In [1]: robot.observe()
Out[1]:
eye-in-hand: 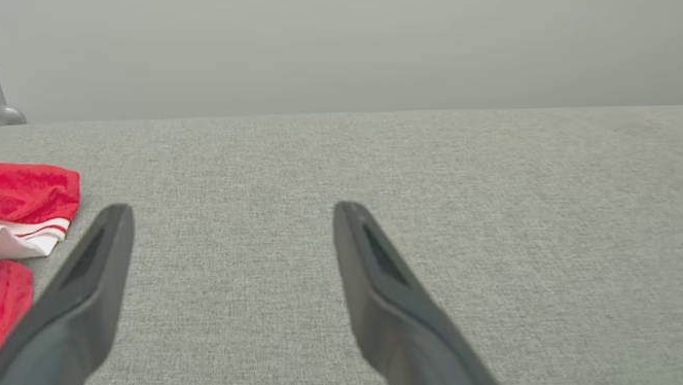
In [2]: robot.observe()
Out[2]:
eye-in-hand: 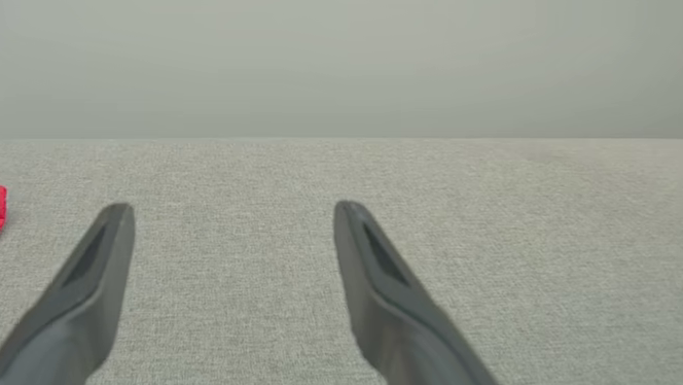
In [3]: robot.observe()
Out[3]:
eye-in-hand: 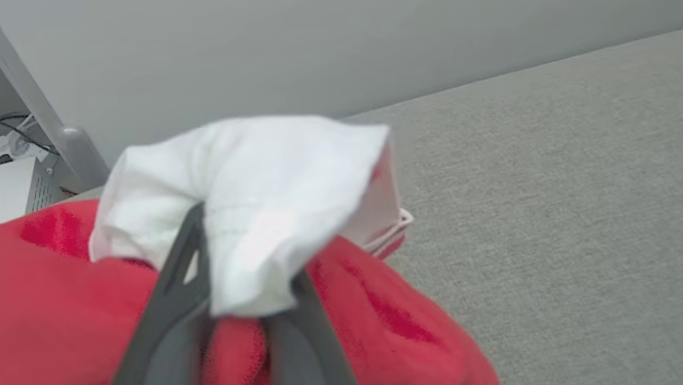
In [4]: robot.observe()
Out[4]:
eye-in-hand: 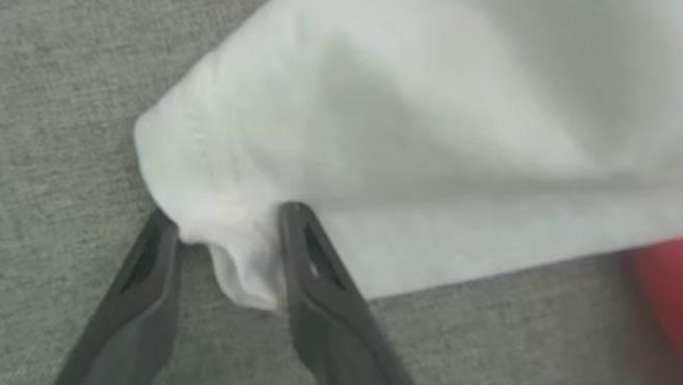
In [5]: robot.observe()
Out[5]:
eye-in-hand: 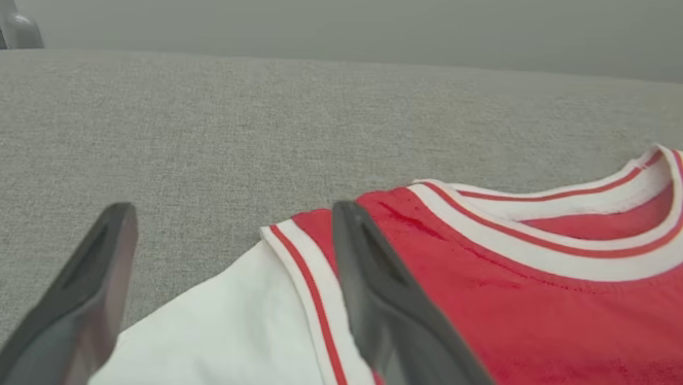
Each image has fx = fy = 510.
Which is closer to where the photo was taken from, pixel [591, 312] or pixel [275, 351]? Pixel [275, 351]
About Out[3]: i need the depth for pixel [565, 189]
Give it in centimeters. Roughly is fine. About 35 cm
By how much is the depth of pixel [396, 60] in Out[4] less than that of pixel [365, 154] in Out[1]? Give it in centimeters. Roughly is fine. 32 cm
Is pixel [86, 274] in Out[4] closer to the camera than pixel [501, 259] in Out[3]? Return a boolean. True
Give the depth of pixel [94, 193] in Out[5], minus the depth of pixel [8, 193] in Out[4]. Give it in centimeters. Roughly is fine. 15 cm
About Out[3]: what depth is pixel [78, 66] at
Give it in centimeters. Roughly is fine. About 54 cm
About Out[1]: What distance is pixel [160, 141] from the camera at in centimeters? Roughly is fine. About 41 cm
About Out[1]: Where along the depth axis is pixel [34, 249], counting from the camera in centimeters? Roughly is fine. About 27 cm
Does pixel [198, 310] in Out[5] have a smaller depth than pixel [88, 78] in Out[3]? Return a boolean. True
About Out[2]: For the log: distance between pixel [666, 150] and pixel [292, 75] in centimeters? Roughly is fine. About 41 cm
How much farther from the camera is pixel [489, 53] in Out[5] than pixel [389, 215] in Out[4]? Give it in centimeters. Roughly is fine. 52 cm
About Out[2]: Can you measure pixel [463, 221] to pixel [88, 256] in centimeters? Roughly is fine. About 33 cm
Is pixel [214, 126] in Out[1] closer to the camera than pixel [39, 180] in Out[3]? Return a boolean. True
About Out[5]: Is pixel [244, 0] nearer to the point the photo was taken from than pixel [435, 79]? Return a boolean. False
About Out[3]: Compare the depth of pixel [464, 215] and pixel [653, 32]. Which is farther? Pixel [653, 32]
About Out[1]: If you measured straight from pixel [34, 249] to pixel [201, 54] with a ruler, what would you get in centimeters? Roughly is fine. About 44 cm
